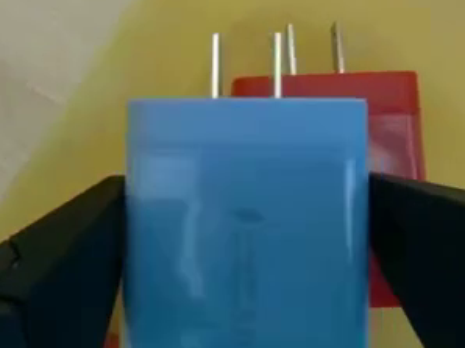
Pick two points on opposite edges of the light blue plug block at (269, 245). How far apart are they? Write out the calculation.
Physical span ≈ 4.3 cm
Opposite edges: (127, 245), (367, 245)
Span in pixels = 367 − 127 = 240 px
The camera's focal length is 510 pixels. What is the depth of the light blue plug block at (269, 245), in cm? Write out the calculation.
Depth = focal length × physical span ÷ span in pixels = 510 × 4.3 ÷ 240 = 9.1 cm
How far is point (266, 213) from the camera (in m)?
0.089
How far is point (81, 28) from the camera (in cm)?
15.5
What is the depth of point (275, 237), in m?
0.089
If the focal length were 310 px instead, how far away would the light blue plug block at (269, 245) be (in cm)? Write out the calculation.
Depth = focal length × physical span ÷ span in pixels = 310 × 4.3 ÷ 240 = 5.6 cm
